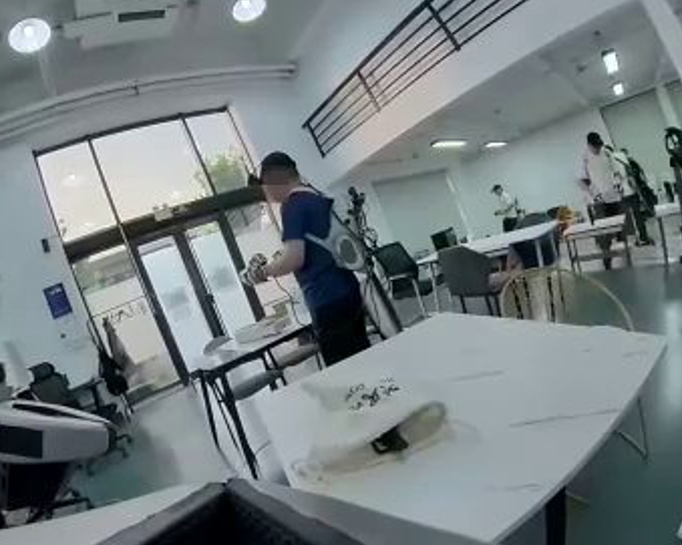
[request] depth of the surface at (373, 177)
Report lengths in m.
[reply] Roughly 6.42 m from the viewpoint.
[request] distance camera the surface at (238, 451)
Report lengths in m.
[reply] That's 1.88 m.
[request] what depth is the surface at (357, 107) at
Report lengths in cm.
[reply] Close to 506 cm.
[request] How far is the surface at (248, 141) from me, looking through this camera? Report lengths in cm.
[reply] 524 cm, roughly.
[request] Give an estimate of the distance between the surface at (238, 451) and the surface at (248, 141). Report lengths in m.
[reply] It's about 5.07 m.
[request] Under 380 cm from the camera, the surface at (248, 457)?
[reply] Yes
